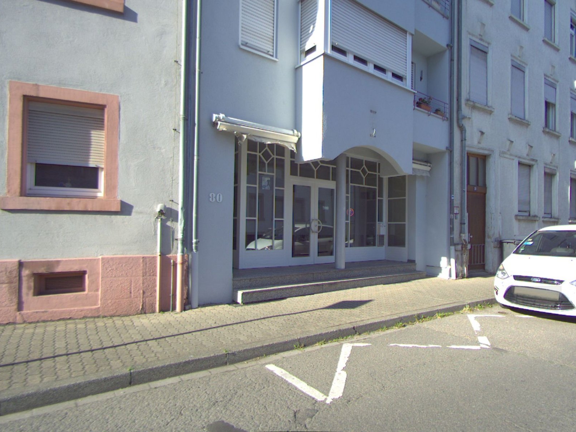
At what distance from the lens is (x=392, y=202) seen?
11.2 metres

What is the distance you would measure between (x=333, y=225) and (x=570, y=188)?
1234cm

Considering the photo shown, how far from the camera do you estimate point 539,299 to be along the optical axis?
5.68 m

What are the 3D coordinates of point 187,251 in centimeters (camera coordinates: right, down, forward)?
(-167, 58, 594)

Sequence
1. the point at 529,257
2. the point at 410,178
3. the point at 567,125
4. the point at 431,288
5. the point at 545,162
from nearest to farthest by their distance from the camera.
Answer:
the point at 529,257 < the point at 431,288 < the point at 410,178 < the point at 545,162 < the point at 567,125

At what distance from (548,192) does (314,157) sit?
11826mm

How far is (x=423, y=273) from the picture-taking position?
32.1ft

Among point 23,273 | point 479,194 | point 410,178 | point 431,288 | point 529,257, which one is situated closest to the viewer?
point 23,273

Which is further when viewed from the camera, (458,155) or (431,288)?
(458,155)

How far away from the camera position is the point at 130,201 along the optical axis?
18.4ft

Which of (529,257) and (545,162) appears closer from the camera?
(529,257)

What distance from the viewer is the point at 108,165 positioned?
18.0 ft

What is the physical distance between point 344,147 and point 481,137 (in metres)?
6.19

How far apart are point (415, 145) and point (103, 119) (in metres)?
7.35

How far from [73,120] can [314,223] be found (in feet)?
18.2

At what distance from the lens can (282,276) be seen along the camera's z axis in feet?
23.4

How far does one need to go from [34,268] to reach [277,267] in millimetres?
4542

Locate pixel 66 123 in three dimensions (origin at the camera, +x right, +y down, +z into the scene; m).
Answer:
(-3.34, -1.34, 5.48)

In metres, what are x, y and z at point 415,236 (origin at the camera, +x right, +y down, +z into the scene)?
(3.63, 0.56, 9.94)

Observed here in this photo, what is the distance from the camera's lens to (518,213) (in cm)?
1191

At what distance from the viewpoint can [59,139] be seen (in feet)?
17.8

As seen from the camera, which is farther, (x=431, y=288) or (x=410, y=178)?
(x=410, y=178)

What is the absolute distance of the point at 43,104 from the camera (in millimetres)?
5388
